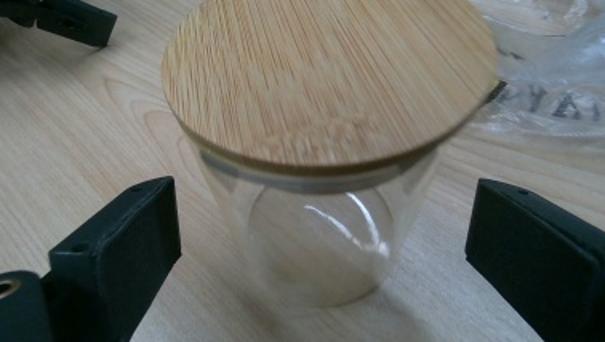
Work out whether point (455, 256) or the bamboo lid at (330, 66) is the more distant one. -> point (455, 256)
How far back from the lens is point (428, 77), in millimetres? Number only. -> 65
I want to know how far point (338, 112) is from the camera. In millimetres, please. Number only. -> 61
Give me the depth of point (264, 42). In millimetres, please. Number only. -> 75
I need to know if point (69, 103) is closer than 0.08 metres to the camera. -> no
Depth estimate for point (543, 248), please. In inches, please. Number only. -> 2.8
